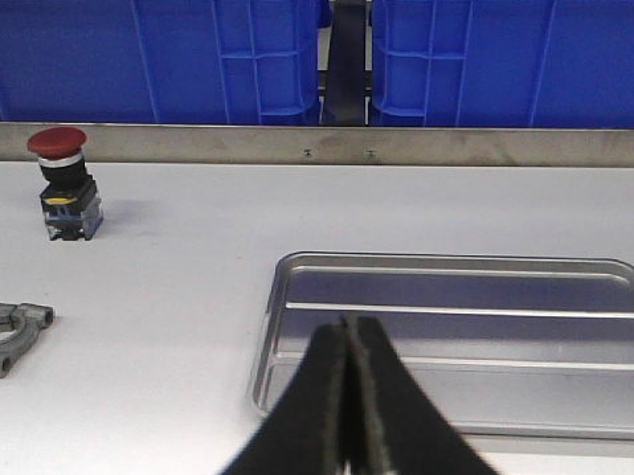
**Question:** Which is the more distant of the surface at (x=455, y=248) and the surface at (x=581, y=140)? Answer in JSON.
**Answer:** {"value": "surface at (x=581, y=140)"}

**Question:** What is the direct line distance between the surface at (x=73, y=89) and the surface at (x=265, y=209) (centimeters)? Round it. Answer in JSON.
**Answer:** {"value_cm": 21}

**Question:** Depth to the surface at (x=73, y=89), please. (in centimeters) Round it. Answer in JSON.
**Answer:** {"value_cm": 57}

**Question:** Can you tell how far the surface at (x=265, y=209) is from the camera (centimeters)? Round it. Answer in JSON.
**Answer:** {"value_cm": 52}

**Question:** whether the surface at (x=162, y=283) is farther from the viewer than the surface at (x=621, y=168)
Answer in JSON.
**Answer:** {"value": false}

